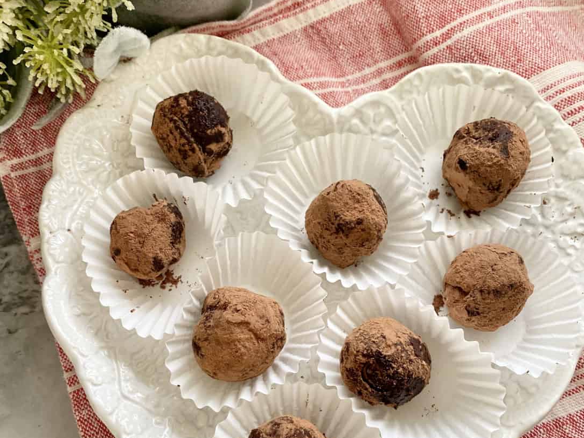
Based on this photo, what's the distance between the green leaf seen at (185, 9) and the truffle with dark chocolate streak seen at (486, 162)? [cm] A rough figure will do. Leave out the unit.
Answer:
13
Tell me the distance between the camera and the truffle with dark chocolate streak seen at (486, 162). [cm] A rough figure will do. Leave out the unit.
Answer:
41
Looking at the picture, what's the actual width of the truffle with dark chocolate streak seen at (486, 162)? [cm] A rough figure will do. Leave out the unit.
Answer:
3
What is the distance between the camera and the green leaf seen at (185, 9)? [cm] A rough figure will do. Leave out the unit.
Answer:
45
